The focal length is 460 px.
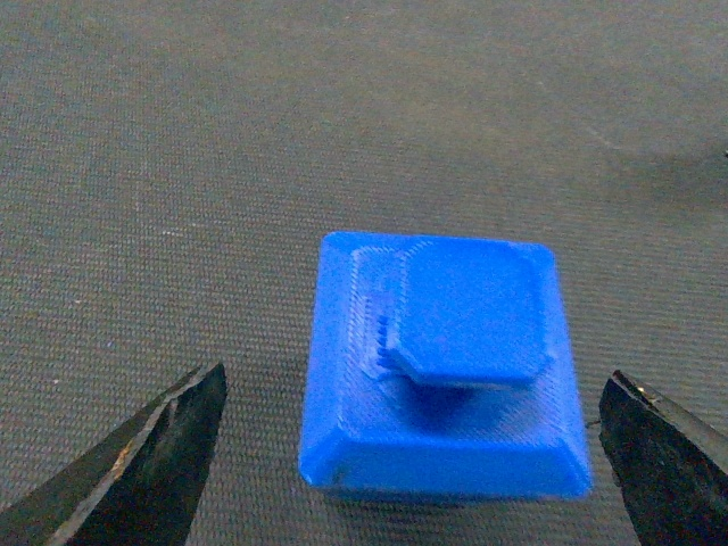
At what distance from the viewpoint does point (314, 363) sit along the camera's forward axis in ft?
0.278

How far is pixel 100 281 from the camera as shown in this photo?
0.529 feet

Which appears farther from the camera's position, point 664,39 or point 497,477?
point 664,39

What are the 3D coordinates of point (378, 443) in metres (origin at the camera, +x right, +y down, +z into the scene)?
(0.001, 0.024, 0.069)

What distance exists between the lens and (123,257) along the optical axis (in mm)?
167

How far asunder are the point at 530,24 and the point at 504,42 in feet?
0.088

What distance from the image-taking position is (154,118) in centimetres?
20.3

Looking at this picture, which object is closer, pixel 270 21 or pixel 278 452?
pixel 278 452

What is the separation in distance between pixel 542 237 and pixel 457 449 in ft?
0.428

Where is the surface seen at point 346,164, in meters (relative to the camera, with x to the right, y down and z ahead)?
(-0.012, -0.051, 0.196)

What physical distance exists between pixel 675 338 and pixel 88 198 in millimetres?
226

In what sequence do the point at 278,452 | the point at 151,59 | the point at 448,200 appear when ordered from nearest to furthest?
the point at 278,452
the point at 448,200
the point at 151,59

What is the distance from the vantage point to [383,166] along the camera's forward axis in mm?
196

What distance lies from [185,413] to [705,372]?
165 mm

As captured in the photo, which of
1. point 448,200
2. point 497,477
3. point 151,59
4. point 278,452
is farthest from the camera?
point 151,59

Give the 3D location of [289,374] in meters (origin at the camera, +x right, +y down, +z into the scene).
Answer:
(-0.027, 0.029, 0.148)

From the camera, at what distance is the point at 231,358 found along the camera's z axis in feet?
0.491

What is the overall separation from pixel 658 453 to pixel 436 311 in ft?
0.164

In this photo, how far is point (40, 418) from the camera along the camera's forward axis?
0.137m

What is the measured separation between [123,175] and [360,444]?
0.551ft

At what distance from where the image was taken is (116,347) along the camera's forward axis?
0.149 meters

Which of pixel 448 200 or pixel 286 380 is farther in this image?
pixel 448 200

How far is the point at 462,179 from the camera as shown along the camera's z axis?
195 mm
